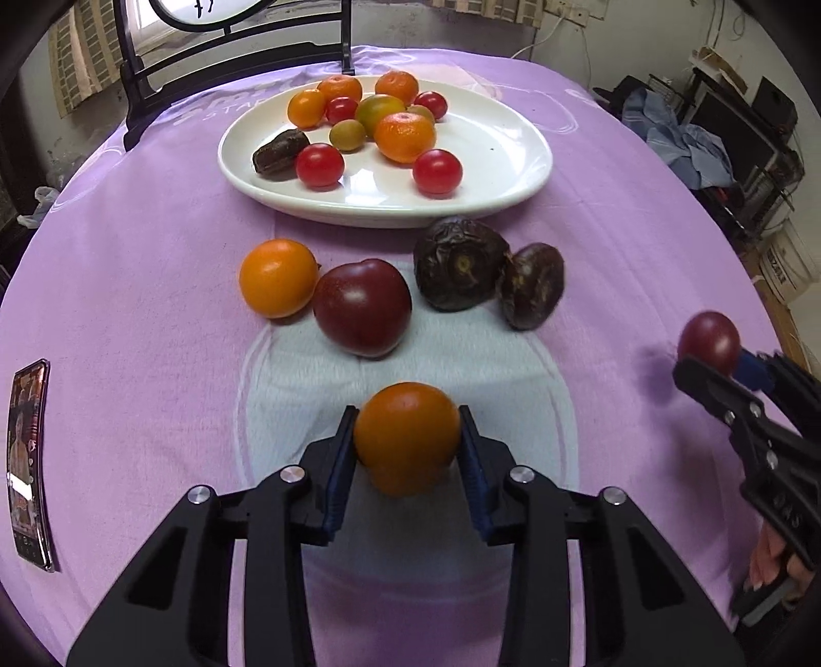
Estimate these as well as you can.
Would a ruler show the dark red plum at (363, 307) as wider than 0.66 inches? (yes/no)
yes

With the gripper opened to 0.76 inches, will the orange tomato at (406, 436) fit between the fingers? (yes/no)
no

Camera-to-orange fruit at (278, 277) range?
Somewhere near 4.9 inches.

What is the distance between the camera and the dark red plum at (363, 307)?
It's roughly 4.6 inches from the lens.

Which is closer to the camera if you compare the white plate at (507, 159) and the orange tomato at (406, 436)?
The orange tomato is closest.

